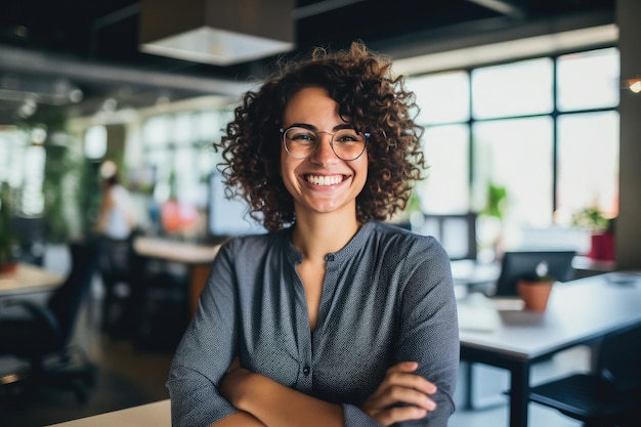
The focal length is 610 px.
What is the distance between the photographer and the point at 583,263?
6371mm

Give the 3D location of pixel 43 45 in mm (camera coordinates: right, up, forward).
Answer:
(-4225, 2561, 9242)

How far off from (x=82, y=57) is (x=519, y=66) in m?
6.08

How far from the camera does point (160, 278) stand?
6355 mm

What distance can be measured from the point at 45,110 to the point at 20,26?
334 centimetres

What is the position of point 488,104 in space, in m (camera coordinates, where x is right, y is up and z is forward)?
(2.23, 1.43, 8.01)

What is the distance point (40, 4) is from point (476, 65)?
18.4 feet

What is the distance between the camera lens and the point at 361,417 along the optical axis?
1338 millimetres

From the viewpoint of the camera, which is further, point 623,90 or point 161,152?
point 161,152

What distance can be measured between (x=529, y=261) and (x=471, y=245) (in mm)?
1903

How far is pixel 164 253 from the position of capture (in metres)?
6.05

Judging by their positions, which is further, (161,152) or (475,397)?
(161,152)

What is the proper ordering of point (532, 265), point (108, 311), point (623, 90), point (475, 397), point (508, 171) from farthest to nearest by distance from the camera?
point (508, 171), point (108, 311), point (623, 90), point (475, 397), point (532, 265)

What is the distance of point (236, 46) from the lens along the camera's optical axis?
4.64 meters

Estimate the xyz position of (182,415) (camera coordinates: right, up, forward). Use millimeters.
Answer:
(-329, -482, 1448)

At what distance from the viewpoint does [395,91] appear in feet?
5.61

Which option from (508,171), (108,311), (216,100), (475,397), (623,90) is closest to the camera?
(475,397)

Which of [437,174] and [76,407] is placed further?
[437,174]

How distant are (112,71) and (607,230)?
6.89 meters

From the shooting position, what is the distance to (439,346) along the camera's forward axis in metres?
1.39

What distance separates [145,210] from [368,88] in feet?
36.3

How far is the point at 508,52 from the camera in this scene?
751 centimetres

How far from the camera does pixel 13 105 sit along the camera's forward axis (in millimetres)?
10711
